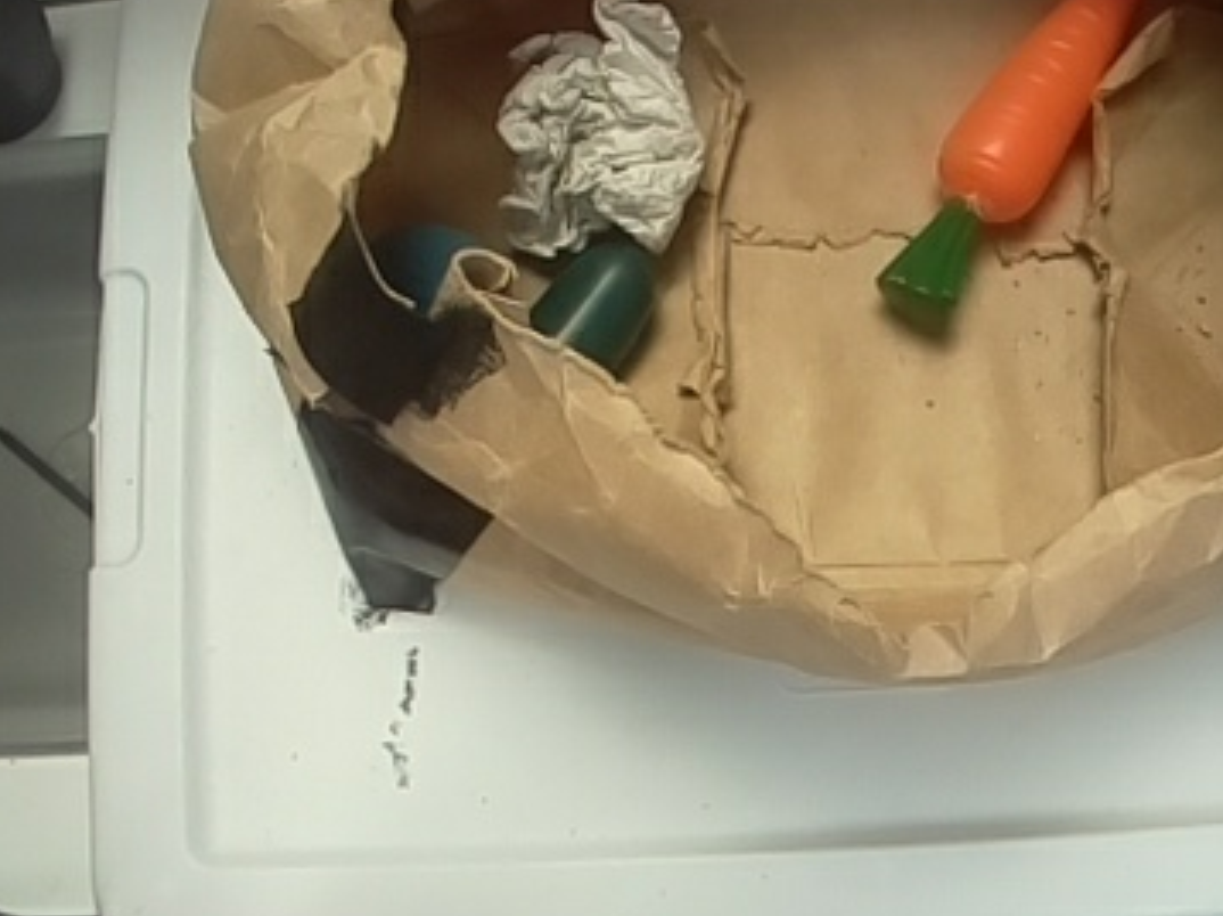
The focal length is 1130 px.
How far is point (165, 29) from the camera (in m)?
0.319
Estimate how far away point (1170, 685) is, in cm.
28.8
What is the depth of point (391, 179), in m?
0.297
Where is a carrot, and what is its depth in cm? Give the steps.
Pixel: (1002, 152)
Opposite edges: (978, 94), (1070, 146)
Apparent size = √((1070 − 978)² + (146 − 94)²) = 106 px
Physical size ≈ 2.7 cm
Distance from the camera = focal length × physical size / apparent size = 1130 × 2.7 / 106 = 28.8 cm
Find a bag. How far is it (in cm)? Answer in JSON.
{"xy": [1156, 415], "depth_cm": 28.8}
